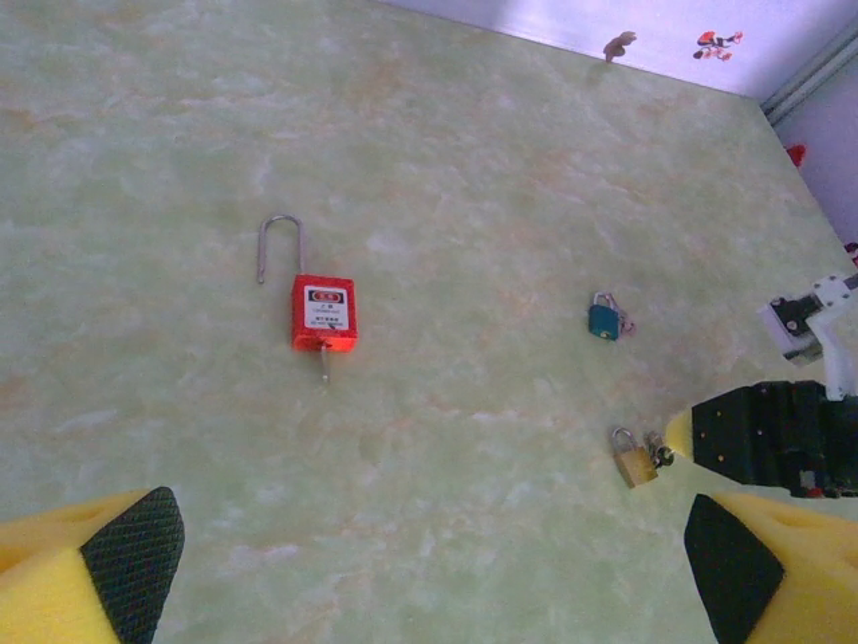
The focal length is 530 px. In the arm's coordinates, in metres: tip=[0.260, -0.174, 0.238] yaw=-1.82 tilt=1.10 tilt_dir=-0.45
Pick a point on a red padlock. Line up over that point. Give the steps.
Red padlock: pixel (323, 311)
Where the gripper would land: (275, 587)
Gap right in the picture ≈ 0.001 m
Gap up in the picture ≈ 0.154 m
Picture right, in the arm's axes = (cos(yaw), sin(yaw)) = (cos(-1.82), sin(-1.82)) = (-0.247, -0.969)
Picture up, in the arm's axes = (-sin(yaw), cos(yaw)) = (0.969, -0.247)
Move = gap right × picture right + gap up × picture up = 0.001 × (-0.247, -0.969) + 0.154 × (0.969, -0.247) = (0.149, -0.039) m
Target = tip + move = (0.260, -0.174) + (0.149, -0.039) = (0.409, -0.213) m
Length of the move = √(0.149² + (-0.039)²) = 0.154 m
Lined up to begin with (within 0.02 m)? 0.154 ≥ 0.02, so no
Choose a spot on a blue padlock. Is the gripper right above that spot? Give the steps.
Blue padlock: pixel (605, 318)
Where the gripper would land: (275, 587)
Gap right in the picture ≈ 0.230 m
Gap up in the picture ≈ 0.210 m
Picture right, in the arm's axes = (cos(yaw), sin(yaw)) = (cos(-1.82), sin(-1.82)) = (-0.247, -0.969)
Picture up, in the arm's axes = (-sin(yaw), cos(yaw)) = (0.969, -0.247)
Move = gap right × picture right + gap up × picture up = 0.230 × (-0.247, -0.969) + 0.210 × (0.969, -0.247) = (0.147, -0.275) m
Target = tip + move = (0.260, -0.174) + (0.147, -0.275) = (0.407, -0.449) m
Length of the move = √(0.147² + (-0.275)²) = 0.312 m
Lined up (within 0.02 m)? 0.312 ≥ 0.02, so no
